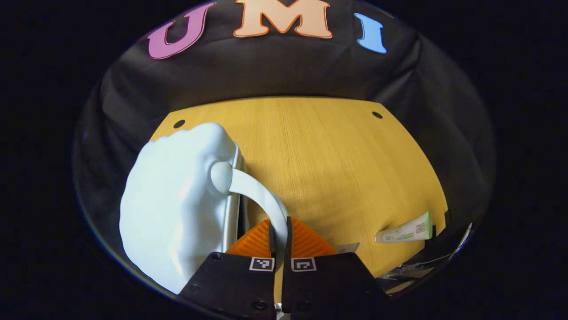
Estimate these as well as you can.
Tell me the distance between the camera and the wooden table at pixel (333, 164). Reply in plain English.
Roughly 34 cm.

Who's closer to the camera, the spot at pixel (287, 82) or the spot at pixel (275, 162)? Reply in plain English.
Looks like the spot at pixel (275, 162).

Please tell me the depth of the spot at pixel (392, 211) as seen from the camera. Reply in plain English.
Somewhere near 26 cm.

